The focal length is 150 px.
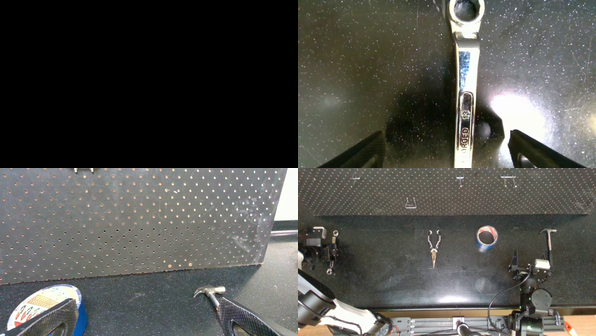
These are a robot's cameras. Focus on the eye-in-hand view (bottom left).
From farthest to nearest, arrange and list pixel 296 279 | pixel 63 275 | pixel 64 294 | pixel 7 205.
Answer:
pixel 296 279 > pixel 63 275 > pixel 7 205 > pixel 64 294

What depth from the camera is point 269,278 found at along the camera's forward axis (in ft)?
1.16

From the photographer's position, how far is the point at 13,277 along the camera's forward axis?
1.042 ft

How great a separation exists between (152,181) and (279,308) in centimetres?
33.5

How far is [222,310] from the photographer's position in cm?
9.3

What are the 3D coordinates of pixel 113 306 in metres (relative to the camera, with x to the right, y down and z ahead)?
(-0.063, 0.097, 0.278)

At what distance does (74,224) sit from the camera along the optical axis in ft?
0.98

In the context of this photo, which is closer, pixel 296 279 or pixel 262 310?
pixel 262 310

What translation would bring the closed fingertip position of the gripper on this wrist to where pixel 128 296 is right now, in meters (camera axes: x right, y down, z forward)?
(-0.039, 0.054, 0.199)

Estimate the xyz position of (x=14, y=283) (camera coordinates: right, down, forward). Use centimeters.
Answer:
(-28.6, 6.5, 32.3)

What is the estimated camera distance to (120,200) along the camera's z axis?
295 millimetres

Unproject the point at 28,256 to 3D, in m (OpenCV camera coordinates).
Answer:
(-0.242, 0.007, 0.307)

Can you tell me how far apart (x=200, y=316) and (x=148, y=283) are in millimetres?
121

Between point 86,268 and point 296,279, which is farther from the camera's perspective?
point 296,279

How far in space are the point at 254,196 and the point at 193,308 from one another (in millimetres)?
282

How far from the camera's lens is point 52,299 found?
9.54 inches

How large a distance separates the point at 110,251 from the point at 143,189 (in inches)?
5.63

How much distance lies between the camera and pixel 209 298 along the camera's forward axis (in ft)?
0.97

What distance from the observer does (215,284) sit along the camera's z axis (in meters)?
0.33

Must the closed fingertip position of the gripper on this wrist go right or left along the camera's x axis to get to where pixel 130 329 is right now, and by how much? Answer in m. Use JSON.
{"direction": "left", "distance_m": 0.029}

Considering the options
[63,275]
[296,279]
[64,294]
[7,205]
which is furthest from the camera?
[296,279]

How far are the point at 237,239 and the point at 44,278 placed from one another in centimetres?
45.2

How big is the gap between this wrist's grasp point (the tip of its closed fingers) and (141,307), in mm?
190

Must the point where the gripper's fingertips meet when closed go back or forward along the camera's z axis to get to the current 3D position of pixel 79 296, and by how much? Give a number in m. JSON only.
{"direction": "forward", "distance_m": 0.137}

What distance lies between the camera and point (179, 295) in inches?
11.97

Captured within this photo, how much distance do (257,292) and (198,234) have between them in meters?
0.17

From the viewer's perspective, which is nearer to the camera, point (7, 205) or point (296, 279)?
point (7, 205)
